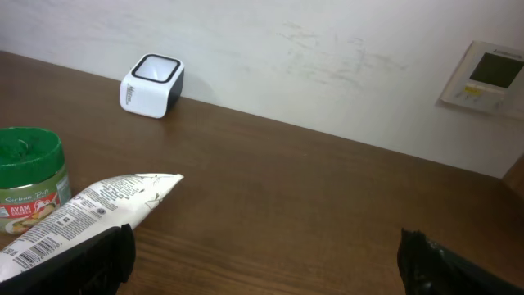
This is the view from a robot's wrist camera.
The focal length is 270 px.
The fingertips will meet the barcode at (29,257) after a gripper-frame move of 168 mm left, 82 mm down and 68 mm forward.
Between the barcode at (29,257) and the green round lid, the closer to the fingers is the barcode.
